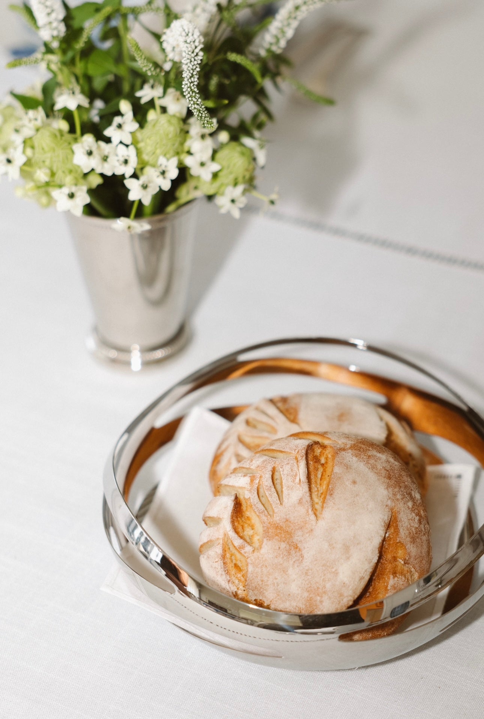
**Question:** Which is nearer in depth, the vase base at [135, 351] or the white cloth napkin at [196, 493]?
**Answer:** white cloth napkin

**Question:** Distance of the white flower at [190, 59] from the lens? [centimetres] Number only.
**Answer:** 53.9

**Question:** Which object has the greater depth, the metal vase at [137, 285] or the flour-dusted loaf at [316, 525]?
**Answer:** metal vase

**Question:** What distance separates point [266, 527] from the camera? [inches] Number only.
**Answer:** 20.0

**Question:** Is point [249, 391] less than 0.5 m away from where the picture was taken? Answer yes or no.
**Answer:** no

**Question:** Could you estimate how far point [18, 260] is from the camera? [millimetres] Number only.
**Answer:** 824

